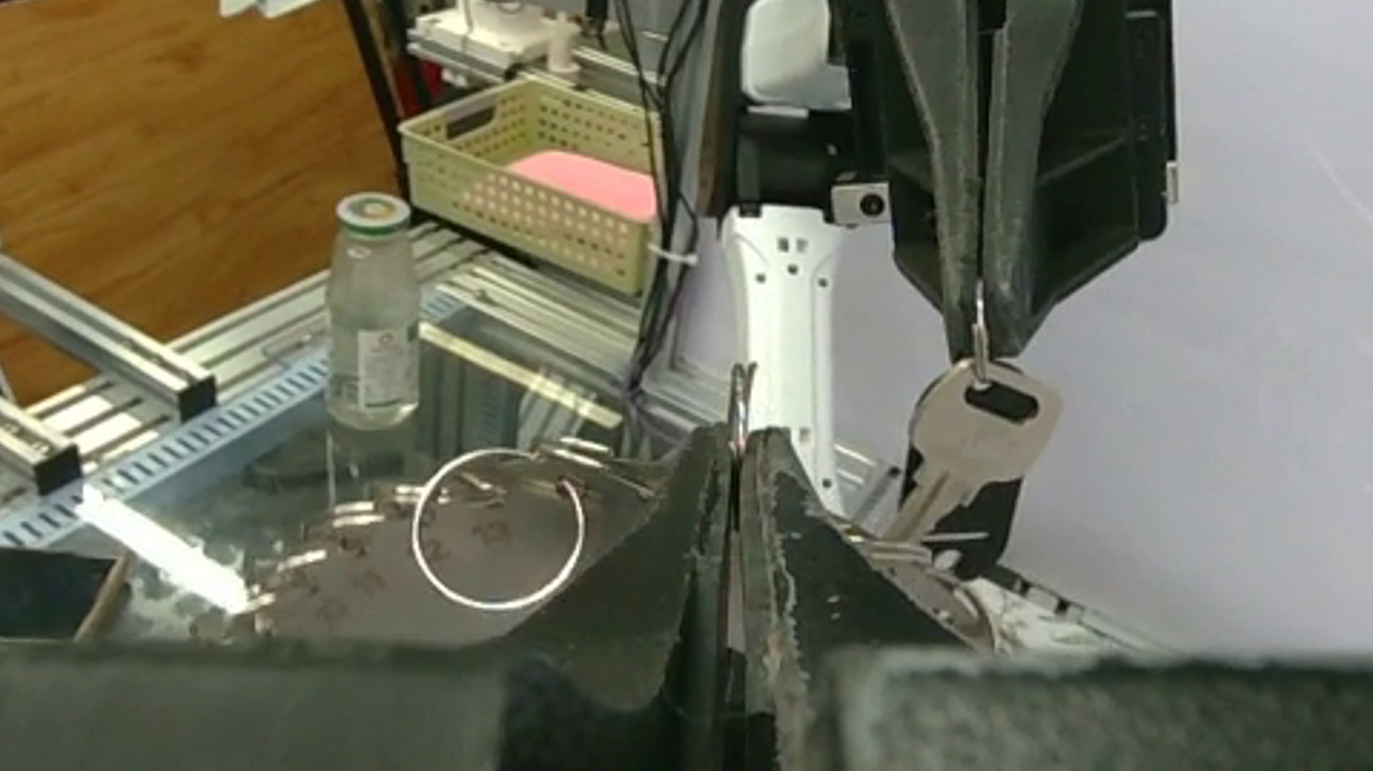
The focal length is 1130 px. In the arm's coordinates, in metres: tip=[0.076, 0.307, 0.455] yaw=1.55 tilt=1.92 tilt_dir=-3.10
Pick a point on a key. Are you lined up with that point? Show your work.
Key: at (976, 434)
Going straight down, the gripper lands: below the image
Offset right in the image ≈ 0.041 m
Offset up in the image ≈ 0.030 m
Image right, in the arm's axes = (cos(yaw), sin(yaw)) = (cos(1.55), sin(1.55)) = (0.021, 1.000)
Image up, in the arm's axes = (-sin(yaw), cos(yaw)) = (-1.000, 0.021)
Move = offset right * image right + offset up * image up = 0.041 * (0.021, 1.000) + 0.030 * (-1.000, 0.021) = (-0.029, 0.042) m
Goal = tip + move = (0.076, 0.307) + (-0.029, 0.042) = (0.047, 0.349) m
Length of the move = sqrt((-0.029)^2 + 0.042^2) = 0.051 m
Lined up (within 0.02 m)? 0.051 >= 0.02, so no
